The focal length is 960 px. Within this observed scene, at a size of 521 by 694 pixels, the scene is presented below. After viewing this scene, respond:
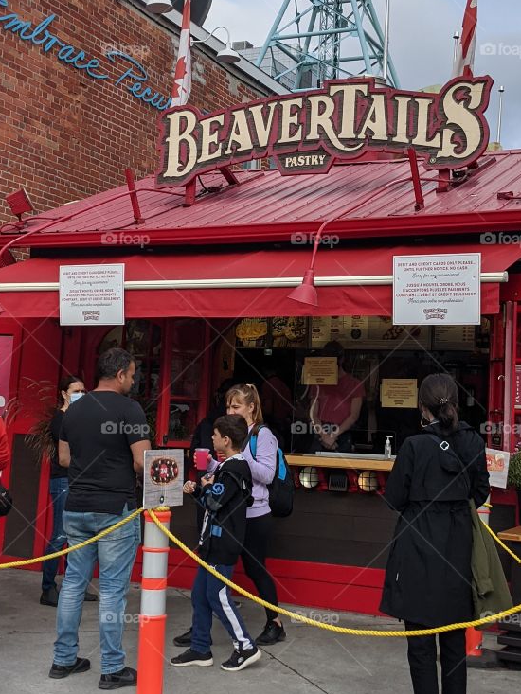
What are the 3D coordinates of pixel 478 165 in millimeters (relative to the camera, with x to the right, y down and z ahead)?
(2116, -1761, 9244)

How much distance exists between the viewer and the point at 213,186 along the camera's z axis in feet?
33.4

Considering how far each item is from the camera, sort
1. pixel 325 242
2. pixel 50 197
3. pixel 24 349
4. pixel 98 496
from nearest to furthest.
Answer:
pixel 98 496
pixel 325 242
pixel 24 349
pixel 50 197

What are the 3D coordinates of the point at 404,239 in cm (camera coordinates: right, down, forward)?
(117, -87, 773)

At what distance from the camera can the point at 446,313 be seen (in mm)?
6850

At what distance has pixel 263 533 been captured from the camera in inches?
264

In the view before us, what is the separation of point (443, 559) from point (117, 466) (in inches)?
81.0

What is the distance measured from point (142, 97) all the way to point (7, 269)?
5846 millimetres

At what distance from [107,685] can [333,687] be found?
137 centimetres

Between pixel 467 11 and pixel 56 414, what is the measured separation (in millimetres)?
5155

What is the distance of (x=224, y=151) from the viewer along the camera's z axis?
8.95 m

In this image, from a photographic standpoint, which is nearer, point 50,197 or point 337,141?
point 337,141

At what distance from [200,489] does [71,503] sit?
96cm

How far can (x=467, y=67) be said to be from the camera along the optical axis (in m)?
8.59

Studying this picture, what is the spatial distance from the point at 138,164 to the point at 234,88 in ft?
11.0

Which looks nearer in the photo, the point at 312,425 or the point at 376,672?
the point at 376,672

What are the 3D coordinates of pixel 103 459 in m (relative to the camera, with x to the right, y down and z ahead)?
(-0.93, 0.67, 5.69)

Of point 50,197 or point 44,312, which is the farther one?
point 50,197

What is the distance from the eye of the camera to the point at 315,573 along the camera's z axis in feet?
25.9

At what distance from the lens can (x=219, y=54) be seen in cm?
1536

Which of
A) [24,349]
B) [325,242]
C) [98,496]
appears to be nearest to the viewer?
[98,496]

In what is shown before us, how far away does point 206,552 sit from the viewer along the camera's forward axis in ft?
19.9

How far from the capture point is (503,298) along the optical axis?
295 inches
